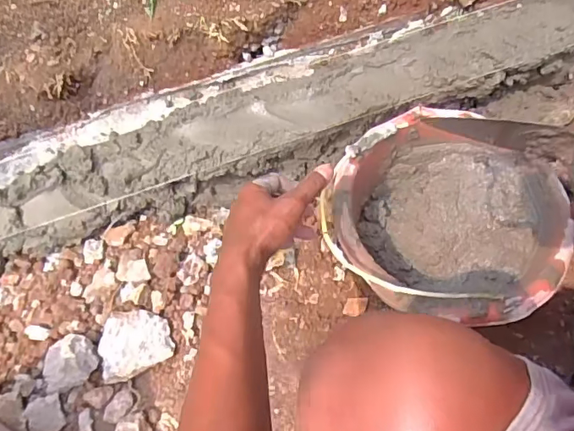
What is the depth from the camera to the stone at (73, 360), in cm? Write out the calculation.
Edges: (70, 333), (70, 390)
Real size across the line of sight: about 7.5 cm
Apparent size = 390 - 333 = 57 px
Focal length: about 490 px
Distance = focal length * real size / apparent size = 490 * 7.5 / 57 = 64.5 cm
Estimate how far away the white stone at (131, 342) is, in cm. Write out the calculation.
Edges: (97, 347), (175, 346)
Real size across the line of sight: about 10.6 cm
Apparent size = sqrt((175 - 97)^2 + (347 - 346)^2) = 78 px
Distance = focal length * real size / apparent size = 490 * 10.6 / 78 = 66.6 cm
